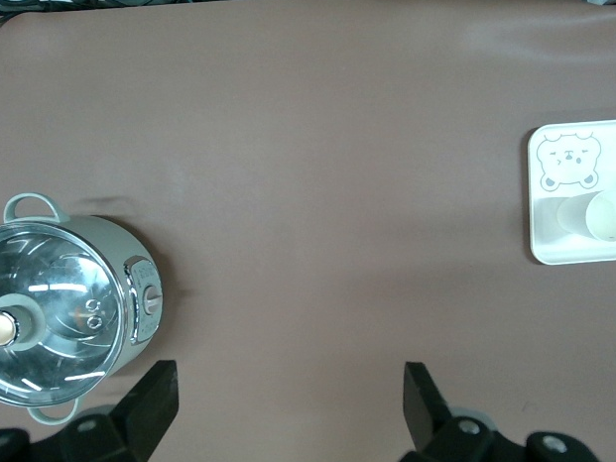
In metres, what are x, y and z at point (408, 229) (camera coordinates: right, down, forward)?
(0.161, -0.002, 0.615)

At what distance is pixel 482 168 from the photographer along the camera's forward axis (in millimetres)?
608

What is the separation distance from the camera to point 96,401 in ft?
2.097

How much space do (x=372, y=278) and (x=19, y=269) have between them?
51.1 centimetres

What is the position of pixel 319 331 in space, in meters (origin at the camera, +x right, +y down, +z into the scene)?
(0.020, 0.165, 0.627)

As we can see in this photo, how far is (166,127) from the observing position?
0.611 metres

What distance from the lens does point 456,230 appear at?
2.014ft

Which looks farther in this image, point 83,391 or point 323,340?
point 323,340

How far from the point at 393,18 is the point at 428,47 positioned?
2.75 inches

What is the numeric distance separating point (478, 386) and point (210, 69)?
0.672 meters

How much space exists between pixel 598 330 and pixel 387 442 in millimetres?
397

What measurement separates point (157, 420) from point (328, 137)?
1.732 feet

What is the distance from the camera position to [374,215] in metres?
0.615

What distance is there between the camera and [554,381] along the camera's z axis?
2.053 feet

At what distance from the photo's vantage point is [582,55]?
596 mm

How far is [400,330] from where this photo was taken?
2.049ft

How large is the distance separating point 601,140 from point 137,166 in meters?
0.738

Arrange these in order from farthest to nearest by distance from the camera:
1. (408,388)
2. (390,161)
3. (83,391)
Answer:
(390,161), (83,391), (408,388)

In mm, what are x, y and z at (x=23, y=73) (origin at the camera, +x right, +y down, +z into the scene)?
(-445, -246, 609)

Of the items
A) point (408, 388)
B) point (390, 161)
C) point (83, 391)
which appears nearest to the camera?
point (408, 388)

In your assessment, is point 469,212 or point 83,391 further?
point 469,212

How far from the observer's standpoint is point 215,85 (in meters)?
0.606
